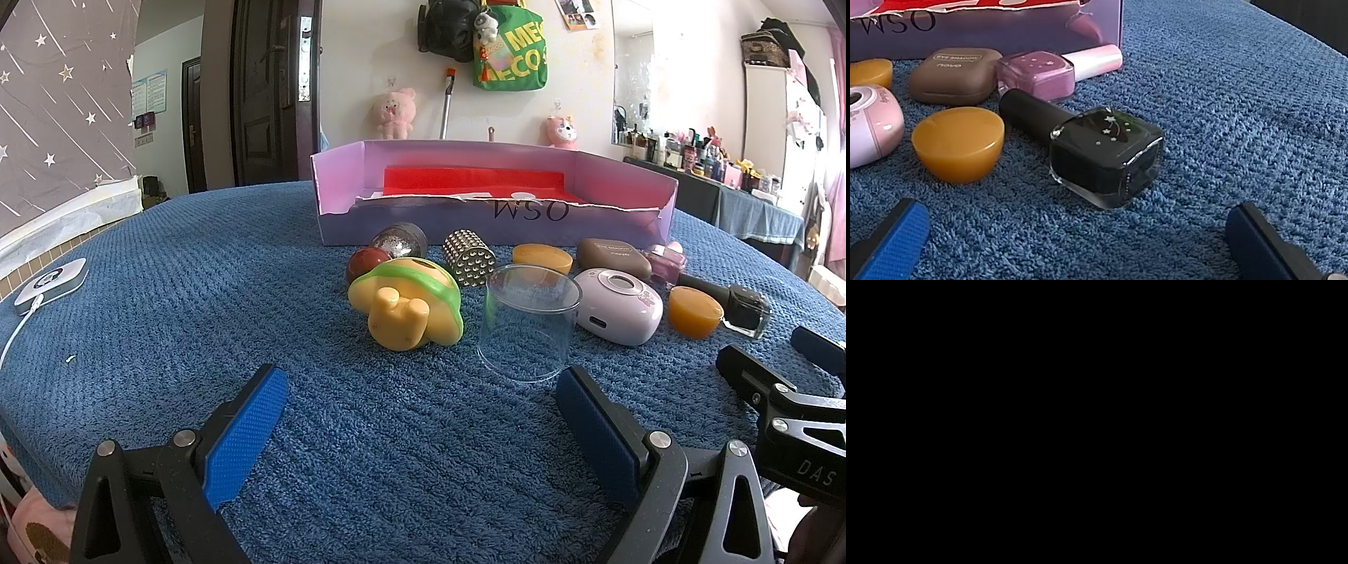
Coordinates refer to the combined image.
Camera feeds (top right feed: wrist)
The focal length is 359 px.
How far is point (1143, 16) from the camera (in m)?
0.360
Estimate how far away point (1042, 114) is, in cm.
14.9
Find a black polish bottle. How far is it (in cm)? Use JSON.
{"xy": [1106, 156], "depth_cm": 11.8}
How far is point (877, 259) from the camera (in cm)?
7.3
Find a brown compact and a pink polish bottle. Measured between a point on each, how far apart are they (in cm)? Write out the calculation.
Brown compact: pixel (956, 76), depth ≈ 17.9 cm
Pink polish bottle: pixel (1037, 74), depth ≈ 18.0 cm
Difference across the image ≈ 4.3 cm
Depth difference = 18.0 - 17.9 = 0.1 cm
Straight-line distance = √(difference across the image² + depth difference²) = √(4.3² + 0.1²) = 4.3 cm
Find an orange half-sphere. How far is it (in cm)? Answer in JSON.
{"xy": [958, 144], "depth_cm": 12.7}
